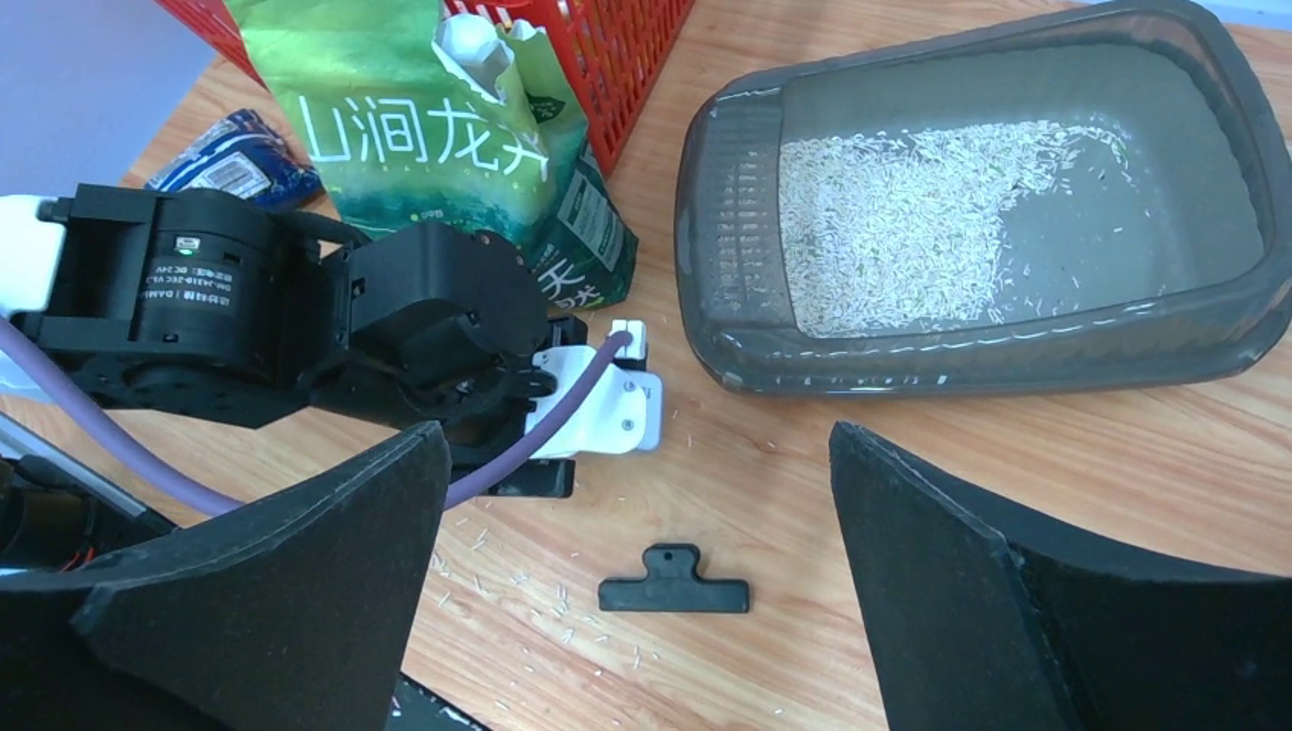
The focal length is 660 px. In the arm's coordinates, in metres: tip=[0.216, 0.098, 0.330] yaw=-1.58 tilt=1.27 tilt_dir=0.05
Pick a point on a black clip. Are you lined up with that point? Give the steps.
Black clip: at (671, 590)
Where the gripper would land if lowered straight down: (722, 566)
Error right in the image ≈ -0.034 m
Error up in the image ≈ -0.015 m
Image right, in the arm's axes = (cos(yaw), sin(yaw)) = (cos(-1.58), sin(-1.58)) = (-0.009, -1.000)
Image up, in the arm's axes = (-sin(yaw), cos(yaw)) = (1.000, -0.009)
Move = error right * image right + error up * image up = -0.034 * (-0.009, -1.000) + (-0.015) * (1.000, -0.009) = (-0.015, 0.034) m
Goal = tip + move = (0.216, 0.098) + (-0.015, 0.034) = (0.201, 0.132) m
Distance to move = sqrt((-0.015)^2 + 0.034^2) = 0.037 m
Lined up (within 0.02 m)? 0.037 >= 0.02, so no
